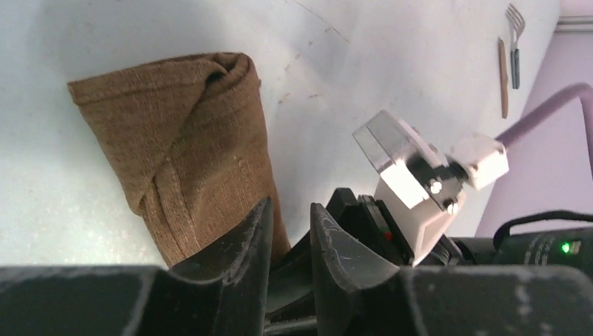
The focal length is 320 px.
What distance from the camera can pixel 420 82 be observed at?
35.6cm

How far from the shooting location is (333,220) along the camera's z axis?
113 mm

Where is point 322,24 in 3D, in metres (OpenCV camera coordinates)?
(0.018, -0.101, 0.225)

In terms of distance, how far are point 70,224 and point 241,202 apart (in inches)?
3.34

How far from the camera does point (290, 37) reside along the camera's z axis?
210 mm

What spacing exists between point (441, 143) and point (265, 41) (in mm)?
346

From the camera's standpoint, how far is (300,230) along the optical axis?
0.915ft

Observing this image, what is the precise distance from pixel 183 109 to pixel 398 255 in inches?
5.20

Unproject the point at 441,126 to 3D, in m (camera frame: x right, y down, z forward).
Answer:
(0.196, -0.056, 0.434)

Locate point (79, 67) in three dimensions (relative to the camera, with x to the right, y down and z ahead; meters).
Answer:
(-0.092, -0.043, 0.134)

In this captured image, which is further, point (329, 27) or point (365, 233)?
point (329, 27)

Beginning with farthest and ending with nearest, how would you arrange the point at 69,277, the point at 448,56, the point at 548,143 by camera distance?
the point at 548,143 → the point at 448,56 → the point at 69,277

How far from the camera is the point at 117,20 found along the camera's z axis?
13.9cm

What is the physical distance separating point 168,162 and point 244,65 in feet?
0.187

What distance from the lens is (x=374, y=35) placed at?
272 mm

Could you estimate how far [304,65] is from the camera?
0.226 metres

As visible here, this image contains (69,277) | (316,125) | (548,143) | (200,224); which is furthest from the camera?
(548,143)

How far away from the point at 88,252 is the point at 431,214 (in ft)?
0.570

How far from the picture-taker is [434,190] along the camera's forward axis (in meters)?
0.152

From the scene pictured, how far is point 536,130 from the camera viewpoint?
77.4 centimetres

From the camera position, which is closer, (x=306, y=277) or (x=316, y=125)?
(x=306, y=277)

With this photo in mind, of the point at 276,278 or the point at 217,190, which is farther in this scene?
the point at 276,278

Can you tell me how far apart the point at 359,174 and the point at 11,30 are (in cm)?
27.1
